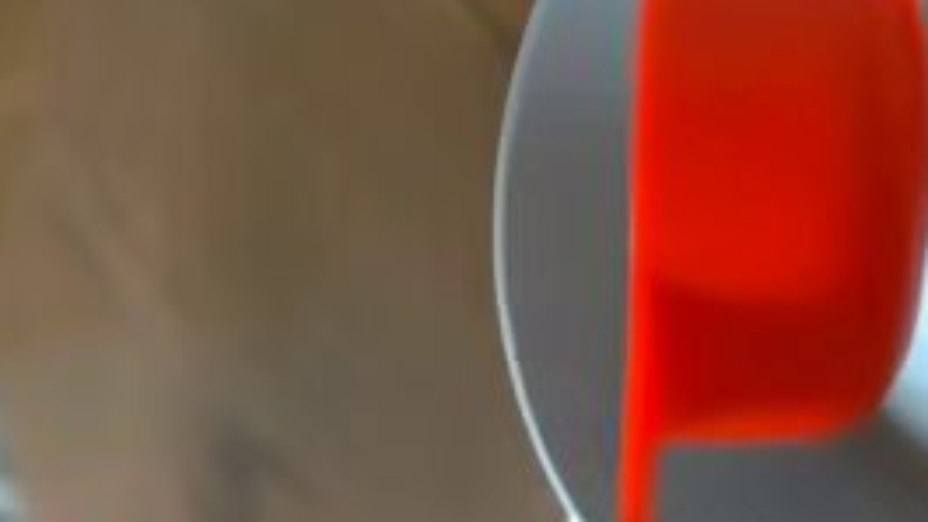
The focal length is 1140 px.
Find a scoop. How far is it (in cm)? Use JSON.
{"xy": [782, 117], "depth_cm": 10.1}
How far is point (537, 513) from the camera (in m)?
0.32
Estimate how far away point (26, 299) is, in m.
0.74
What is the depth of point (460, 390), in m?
0.35
